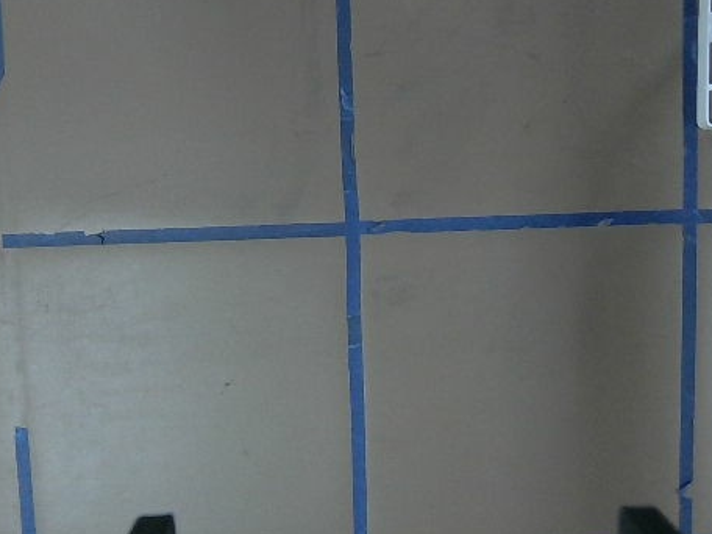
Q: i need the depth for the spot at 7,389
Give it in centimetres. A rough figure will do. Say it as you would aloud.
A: Fifty-two centimetres
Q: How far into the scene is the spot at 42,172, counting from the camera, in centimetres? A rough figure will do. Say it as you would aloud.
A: Fifty-one centimetres
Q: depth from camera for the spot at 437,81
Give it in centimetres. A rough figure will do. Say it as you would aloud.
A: Fifty centimetres
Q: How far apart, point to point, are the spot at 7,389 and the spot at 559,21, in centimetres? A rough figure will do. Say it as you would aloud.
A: Forty-seven centimetres
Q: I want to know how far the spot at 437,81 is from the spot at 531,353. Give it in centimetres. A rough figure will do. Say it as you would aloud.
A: Twenty centimetres
